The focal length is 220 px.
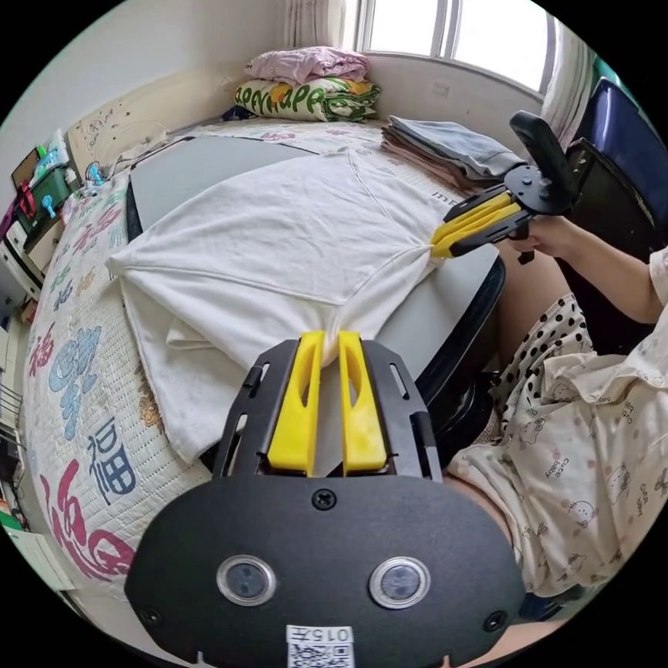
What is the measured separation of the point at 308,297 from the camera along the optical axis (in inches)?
13.67

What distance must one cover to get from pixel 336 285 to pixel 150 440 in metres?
0.409

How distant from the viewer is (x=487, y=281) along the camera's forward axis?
448 millimetres

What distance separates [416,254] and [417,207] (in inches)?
9.31

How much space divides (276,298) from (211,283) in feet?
0.420

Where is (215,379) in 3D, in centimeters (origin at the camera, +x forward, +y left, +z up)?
(29.5, 17.8, -6.8)

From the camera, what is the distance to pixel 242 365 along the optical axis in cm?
29.2

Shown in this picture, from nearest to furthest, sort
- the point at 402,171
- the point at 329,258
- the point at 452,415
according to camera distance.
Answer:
the point at 329,258
the point at 452,415
the point at 402,171

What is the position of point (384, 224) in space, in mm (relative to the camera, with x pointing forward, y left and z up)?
(461, -118, 255)

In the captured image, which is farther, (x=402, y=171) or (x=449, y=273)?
(x=402, y=171)

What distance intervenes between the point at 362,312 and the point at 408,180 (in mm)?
763

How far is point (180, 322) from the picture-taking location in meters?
0.316

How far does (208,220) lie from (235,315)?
294mm

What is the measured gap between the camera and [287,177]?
52.0cm

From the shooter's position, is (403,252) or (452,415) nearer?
(403,252)

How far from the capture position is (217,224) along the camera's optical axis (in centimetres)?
41.2

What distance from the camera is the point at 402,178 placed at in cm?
74.0

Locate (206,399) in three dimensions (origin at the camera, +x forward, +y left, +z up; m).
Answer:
(0.279, 0.187, -0.096)

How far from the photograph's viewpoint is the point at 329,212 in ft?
1.508

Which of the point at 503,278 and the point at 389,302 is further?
the point at 503,278

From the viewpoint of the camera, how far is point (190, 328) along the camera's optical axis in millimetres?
313

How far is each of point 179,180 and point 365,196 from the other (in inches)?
33.86

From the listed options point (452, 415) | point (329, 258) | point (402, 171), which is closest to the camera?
point (329, 258)
